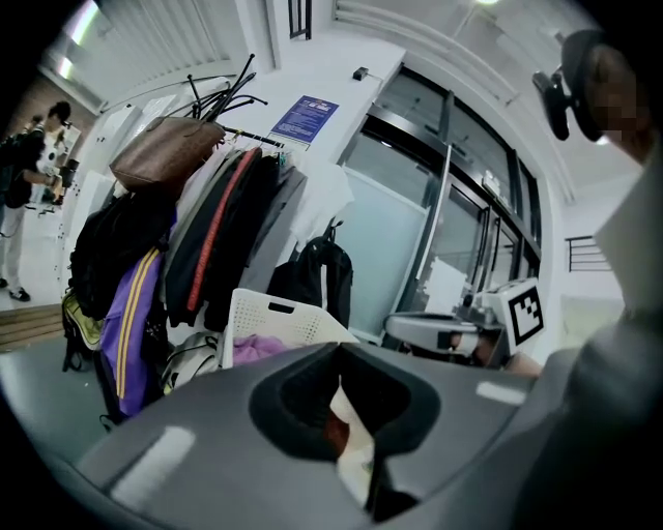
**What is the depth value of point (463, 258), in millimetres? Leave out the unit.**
1306

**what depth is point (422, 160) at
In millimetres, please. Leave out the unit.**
1366

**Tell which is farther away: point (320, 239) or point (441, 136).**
point (441, 136)

